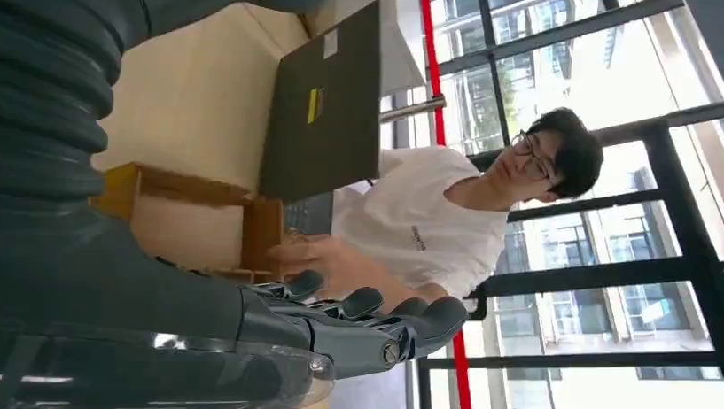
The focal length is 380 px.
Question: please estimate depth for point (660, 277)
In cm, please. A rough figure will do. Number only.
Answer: 254

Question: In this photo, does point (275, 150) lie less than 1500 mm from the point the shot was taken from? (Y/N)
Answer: Y

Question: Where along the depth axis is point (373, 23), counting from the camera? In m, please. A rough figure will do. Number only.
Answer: 0.62

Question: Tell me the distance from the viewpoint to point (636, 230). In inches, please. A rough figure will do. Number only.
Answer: 106

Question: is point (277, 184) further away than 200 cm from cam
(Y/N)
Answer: N

